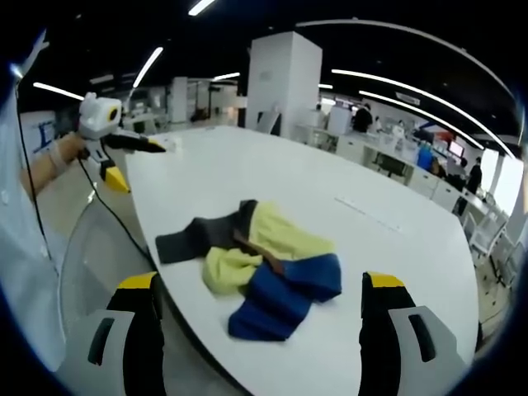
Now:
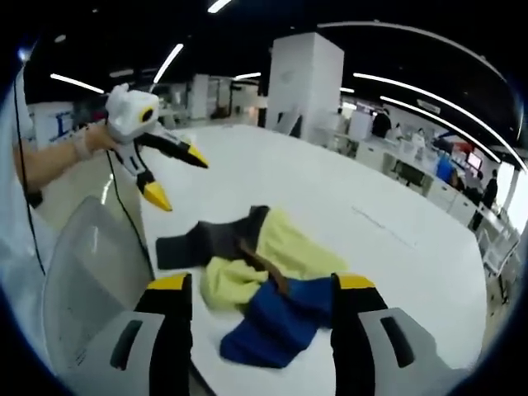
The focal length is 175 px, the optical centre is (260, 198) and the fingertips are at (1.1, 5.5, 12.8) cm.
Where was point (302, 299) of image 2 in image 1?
[296, 277]
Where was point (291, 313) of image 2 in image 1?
[288, 290]
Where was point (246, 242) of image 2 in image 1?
[239, 233]
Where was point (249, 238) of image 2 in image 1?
[242, 229]
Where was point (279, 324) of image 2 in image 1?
[278, 301]
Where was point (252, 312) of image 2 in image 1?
[251, 292]
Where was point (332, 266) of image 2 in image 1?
[320, 248]
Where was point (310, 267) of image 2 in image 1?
[299, 249]
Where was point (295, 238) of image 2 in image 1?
[283, 226]
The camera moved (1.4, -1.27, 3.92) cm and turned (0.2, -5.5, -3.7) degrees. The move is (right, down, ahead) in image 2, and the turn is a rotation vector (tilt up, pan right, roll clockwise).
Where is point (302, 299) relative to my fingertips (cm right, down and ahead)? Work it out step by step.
Same point in image 1: (296, 277)
Lens distortion: too large to triangulate
Depth ~ 22.2 cm
Right of the camera ~ 6.2 cm
Down from the camera ~ 14.8 cm
Offset = (right, down, depth) - fingertips = (6.2, 14.8, 22.2) - (1.1, 5.5, 12.8) = (5.1, 9.3, 9.4) cm
Is that point where the fingertips would close? no
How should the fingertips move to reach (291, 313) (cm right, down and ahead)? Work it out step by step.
Same point in image 1: (288, 290)
Lens distortion: too large to triangulate
Depth ~ 21.2 cm
Right of the camera ~ 4.5 cm
Down from the camera ~ 16.6 cm
Offset = (right, down, depth) - fingertips = (4.5, 16.6, 21.2) - (1.1, 5.5, 12.8) = (3.4, 11.1, 8.4) cm
Is that point where the fingertips would close? no
